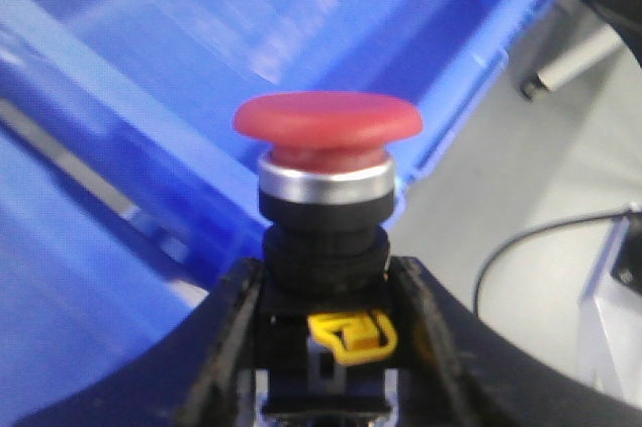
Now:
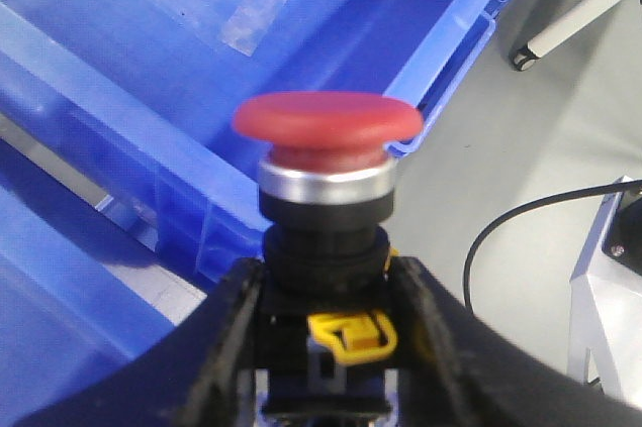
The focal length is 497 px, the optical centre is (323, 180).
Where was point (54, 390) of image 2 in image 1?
hidden
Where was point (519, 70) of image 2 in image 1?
[529, 99]
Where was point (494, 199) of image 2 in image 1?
[504, 226]
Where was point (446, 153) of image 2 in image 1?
[456, 179]
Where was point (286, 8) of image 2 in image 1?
[311, 40]
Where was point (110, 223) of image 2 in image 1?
[145, 236]
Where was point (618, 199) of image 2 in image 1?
[627, 228]
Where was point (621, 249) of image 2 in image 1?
[630, 277]
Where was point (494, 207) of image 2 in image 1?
[504, 234]
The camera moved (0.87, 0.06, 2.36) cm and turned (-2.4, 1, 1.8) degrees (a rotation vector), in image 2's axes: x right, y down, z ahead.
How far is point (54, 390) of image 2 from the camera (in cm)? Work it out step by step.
Match in image 1: hidden, so can't triangulate
Depth by eye ~ 28.6 cm
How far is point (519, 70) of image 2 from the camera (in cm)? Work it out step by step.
Match in image 1: (529, 99)
Lens distortion: small
With the camera's turn undone = (529, 99) rotated by (2.4, -1, -1.8) degrees = (518, 72)
Disparity in y = 72 - 70 = 2 px, too small to triangulate
Depth by eye ~ 178.0 cm
